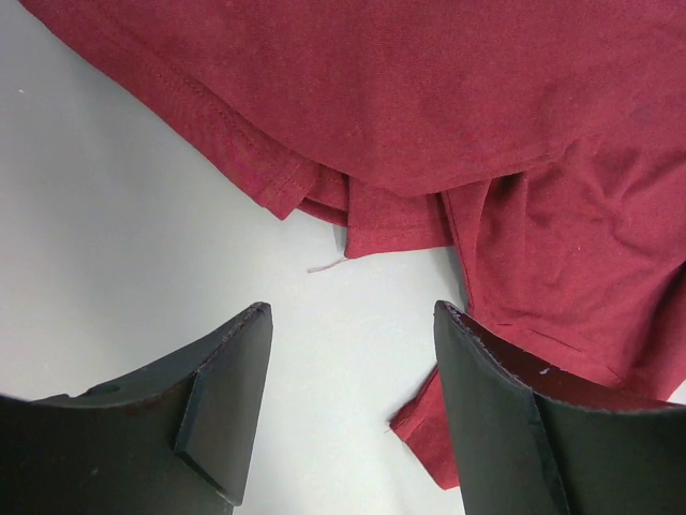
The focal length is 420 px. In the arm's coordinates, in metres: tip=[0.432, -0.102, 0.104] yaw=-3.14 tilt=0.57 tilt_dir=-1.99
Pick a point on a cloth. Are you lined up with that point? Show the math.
Cloth: pixel (504, 131)
Spot straight below the gripper: (312, 241)
Gap right in the image ≈ 0.084 m
Gap up in the image ≈ 0.057 m
Image right, in the arm's axes = (cos(yaw), sin(yaw)) = (cos(-3.14), sin(-3.14)) = (-1.000, -0.002)
Image up, in the arm's axes = (-sin(yaw), cos(yaw)) = (0.002, -1.000)
Move = gap right × image right + gap up × image up = 0.084 × (-1.000, -0.002) + 0.057 × (0.002, -1.000) = (-0.084, -0.057) m
Goal = tip + move = (0.432, -0.102) + (-0.084, -0.057) = (0.348, -0.159) m
Length of the move = √((-0.084)² + (-0.057)²) = 0.102 m
Lined up (within 0.02 m)? 0.102 ≥ 0.02, so no
